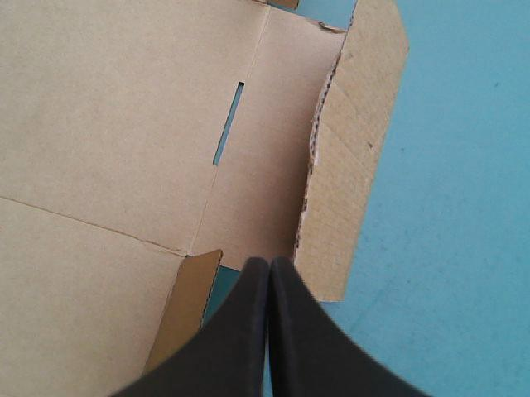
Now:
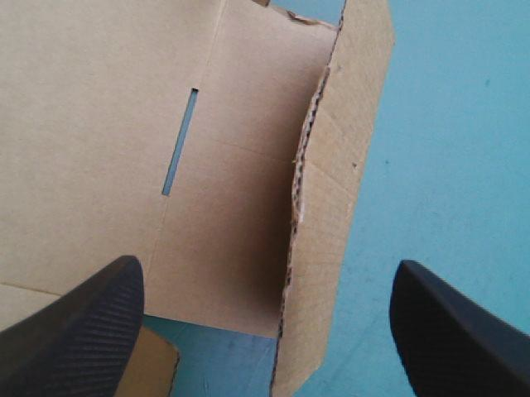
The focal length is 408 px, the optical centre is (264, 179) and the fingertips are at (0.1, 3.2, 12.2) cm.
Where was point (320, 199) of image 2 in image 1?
[334, 159]
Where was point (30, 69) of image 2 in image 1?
[118, 64]
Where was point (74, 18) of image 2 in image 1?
[152, 27]
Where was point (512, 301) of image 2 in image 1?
[519, 280]
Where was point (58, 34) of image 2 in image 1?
[139, 38]
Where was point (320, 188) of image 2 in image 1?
[334, 149]
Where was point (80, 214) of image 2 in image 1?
[150, 175]
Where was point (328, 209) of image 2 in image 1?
[342, 171]
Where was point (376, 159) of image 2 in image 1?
[392, 146]
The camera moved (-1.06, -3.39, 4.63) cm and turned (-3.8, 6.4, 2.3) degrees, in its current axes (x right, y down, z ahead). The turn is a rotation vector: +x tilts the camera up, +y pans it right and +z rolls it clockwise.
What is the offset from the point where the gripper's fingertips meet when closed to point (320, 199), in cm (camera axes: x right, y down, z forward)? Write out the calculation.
Same point in image 1: (334, 159)
Lens distortion: small
With the camera's turn undone = (334, 159) rotated by (3.8, -6.4, -2.3) degrees = (287, 130)
Shift in y = 130 - 199 = -69 px
Pixels from centre = 130 - 179 = -49 px
Depth = (focal length × move down - pixels from centre × move ahead) / shift = (408 × (-3.39) - (-49) × 4.63) / (-69) = (-1383.12 - (-226.87)) / (-69) = -1156.25 / (-69) = 16.8 cm
Right of the camera = (x - centre x) × depth / focal length = (320 - 264) × 16.8 / 408 = 2.3 cm
Down from the camera = (y - centre y) × depth / focal length = (199 - 179) × 16.8 / 408 = 0.8 cm
Offset = (right, down, depth) - fingertips = (2.3, 0.8, 16.8) - (0.1, 3.2, 12.2) = (2.2, -2.4, 4.6) cm
Would closing now pinch that exact spot? no
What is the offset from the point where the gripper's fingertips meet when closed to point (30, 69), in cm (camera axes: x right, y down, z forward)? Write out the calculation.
Same point in image 1: (118, 64)
Lens distortion: small
With the camera's turn undone = (118, 64) rotated by (3.8, -6.4, -2.3) degrees = (55, 35)
Shift in y = 35 - 69 = -34 px
Pixels from centre = 35 - 179 = -144 px
Depth = (focal length × move down - pixels from centre × move ahead) / shift = (408 × (-3.39) - (-144) × 4.63) / (-34) = (-1383.12 - (-666.72)) / (-34) = -716.4 / (-34) = 21.1 cm
Right of the camera ≈ -12.0 cm
Down from the camera ≈ -5.6 cm
Offset = (right, down, depth) - fingertips = (-12.0, -5.6, 21.1) - (0.1, 3.2, 12.2) = (-12.1, -8.8, 8.9) cm
Would closing now pinch that exact spot? no
